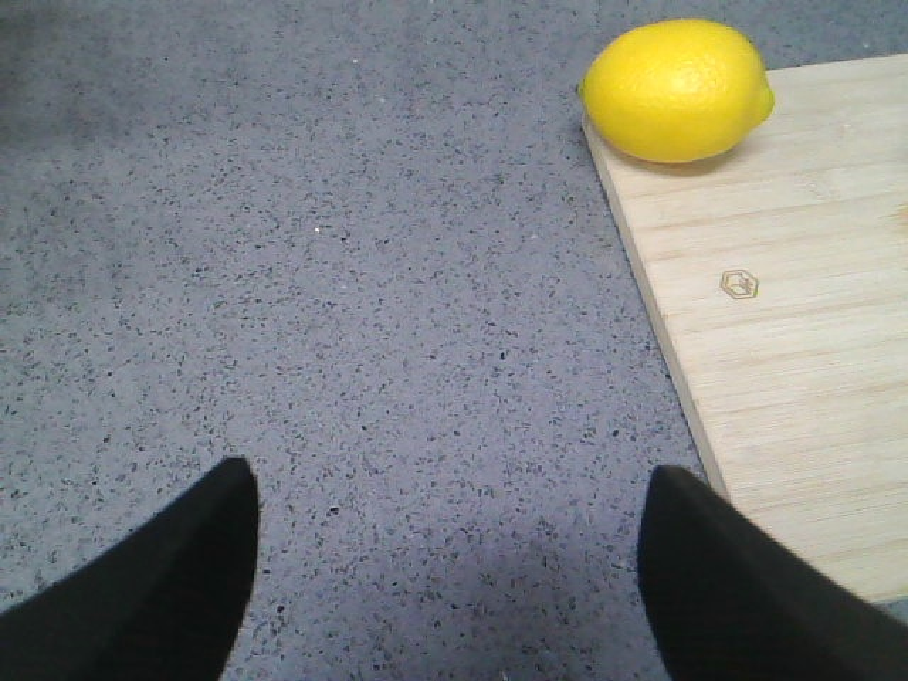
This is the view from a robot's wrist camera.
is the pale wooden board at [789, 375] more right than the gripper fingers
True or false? True
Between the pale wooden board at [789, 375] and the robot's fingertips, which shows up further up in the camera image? The pale wooden board at [789, 375]
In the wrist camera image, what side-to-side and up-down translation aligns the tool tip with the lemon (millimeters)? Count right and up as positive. 104, 54
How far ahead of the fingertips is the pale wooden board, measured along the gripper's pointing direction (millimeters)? 176
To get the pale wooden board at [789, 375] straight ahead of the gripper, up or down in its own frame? down
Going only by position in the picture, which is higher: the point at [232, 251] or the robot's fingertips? The point at [232, 251]
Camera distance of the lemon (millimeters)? 318
